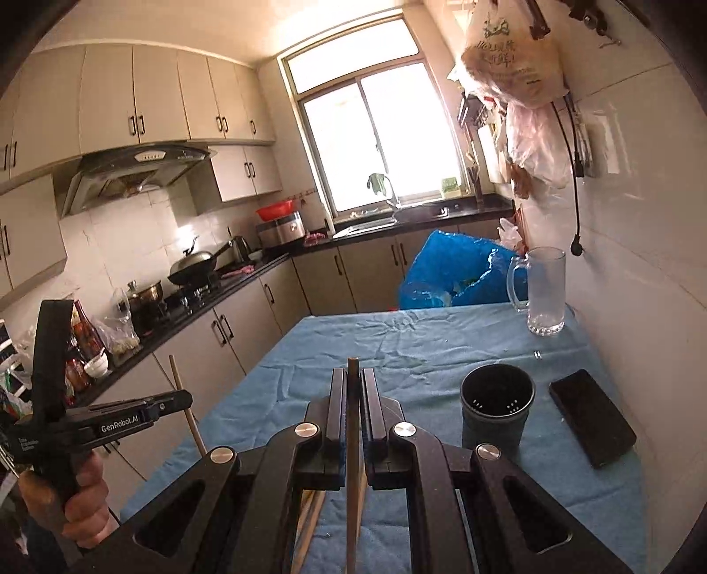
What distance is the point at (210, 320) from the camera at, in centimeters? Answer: 116.4 cm
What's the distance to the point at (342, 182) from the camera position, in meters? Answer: 2.104 m
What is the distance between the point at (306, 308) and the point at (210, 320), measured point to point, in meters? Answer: 0.839 m
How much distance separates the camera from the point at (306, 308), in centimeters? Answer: 192.5 cm
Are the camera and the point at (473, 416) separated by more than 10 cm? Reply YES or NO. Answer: YES
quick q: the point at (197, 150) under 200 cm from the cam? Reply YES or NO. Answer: YES
